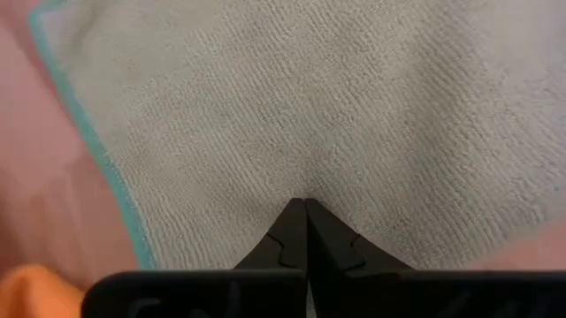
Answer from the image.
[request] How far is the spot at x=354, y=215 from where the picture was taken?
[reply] 10.9 cm
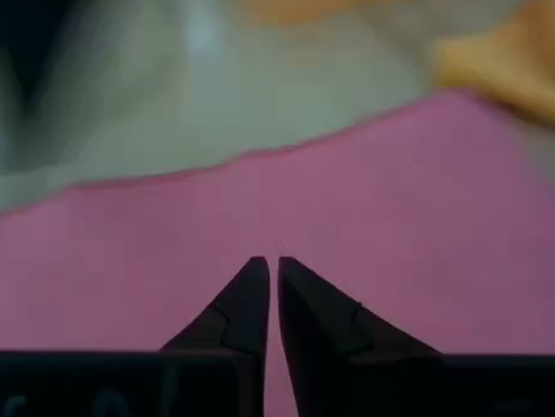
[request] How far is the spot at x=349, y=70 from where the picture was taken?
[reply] 25.9 cm
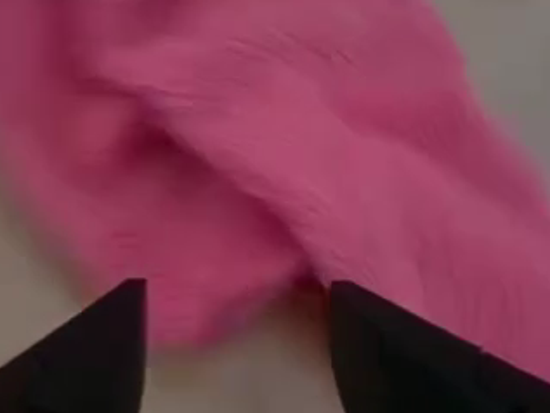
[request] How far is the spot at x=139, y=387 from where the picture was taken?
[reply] 9.2 cm
